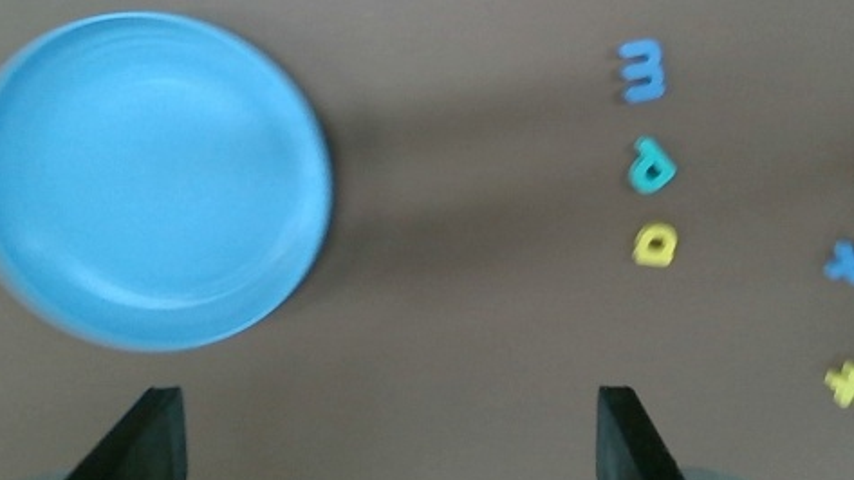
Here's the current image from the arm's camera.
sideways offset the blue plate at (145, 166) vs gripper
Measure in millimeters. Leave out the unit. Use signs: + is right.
-161
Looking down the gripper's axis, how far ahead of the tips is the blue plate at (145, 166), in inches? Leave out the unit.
9.7
